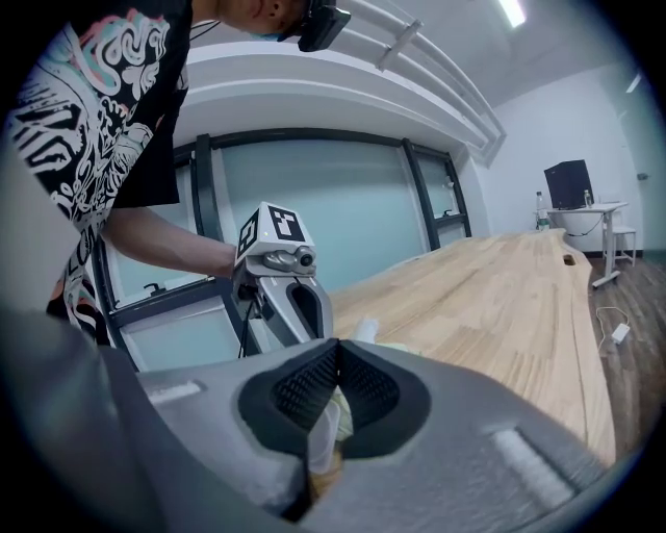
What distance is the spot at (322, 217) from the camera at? I'd say 105.7 centimetres.
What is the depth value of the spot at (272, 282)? Somewhere near 16.8 centimetres.
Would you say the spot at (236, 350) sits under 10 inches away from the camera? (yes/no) no
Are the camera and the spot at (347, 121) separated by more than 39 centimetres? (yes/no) yes
